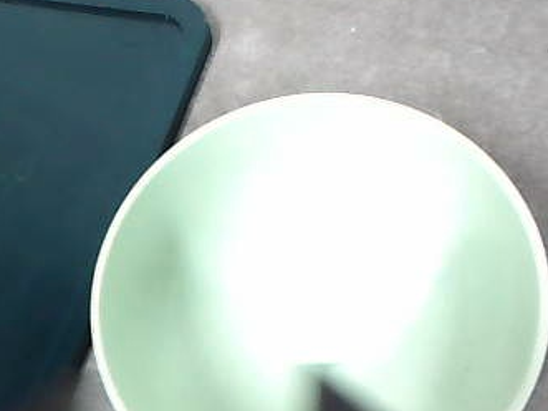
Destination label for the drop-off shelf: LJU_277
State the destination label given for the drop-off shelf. LJU_277
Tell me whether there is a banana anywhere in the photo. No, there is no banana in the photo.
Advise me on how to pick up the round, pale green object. Grip it by its rim with one finger inside and one outside, and keep it level as you lift.
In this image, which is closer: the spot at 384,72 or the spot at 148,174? The spot at 148,174, it seems.
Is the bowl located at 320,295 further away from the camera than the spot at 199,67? no
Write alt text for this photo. A pale green bowl under bright light sits beside a dark, flat board on a grey surface.
